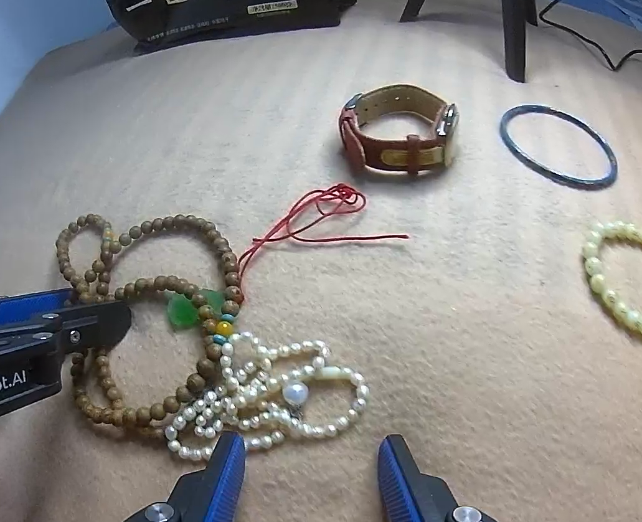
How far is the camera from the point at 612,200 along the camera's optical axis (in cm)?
15.4

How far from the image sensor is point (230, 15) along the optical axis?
30.4 centimetres

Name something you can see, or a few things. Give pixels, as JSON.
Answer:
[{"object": "white pearl strand", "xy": [266, 400]}, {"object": "brown leather watch", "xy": [400, 139]}]

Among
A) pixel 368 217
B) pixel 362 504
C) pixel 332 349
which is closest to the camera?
pixel 362 504

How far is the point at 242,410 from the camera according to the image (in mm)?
127

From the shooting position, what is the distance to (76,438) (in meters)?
0.133

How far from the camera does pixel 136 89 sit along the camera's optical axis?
29.7 centimetres

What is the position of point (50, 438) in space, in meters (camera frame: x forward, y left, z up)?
(0.134, 0.130, -0.078)

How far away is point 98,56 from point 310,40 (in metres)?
0.314

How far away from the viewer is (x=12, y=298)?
138 mm

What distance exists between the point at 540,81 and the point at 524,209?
135 millimetres

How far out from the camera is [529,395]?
0.376 feet

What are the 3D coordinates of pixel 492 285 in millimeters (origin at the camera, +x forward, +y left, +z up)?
(139, -67, -7)

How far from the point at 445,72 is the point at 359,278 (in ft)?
0.560

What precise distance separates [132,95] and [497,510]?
377 mm

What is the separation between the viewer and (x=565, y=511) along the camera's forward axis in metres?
0.090

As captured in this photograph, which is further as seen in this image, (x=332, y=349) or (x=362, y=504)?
(x=332, y=349)

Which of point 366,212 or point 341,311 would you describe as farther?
point 366,212
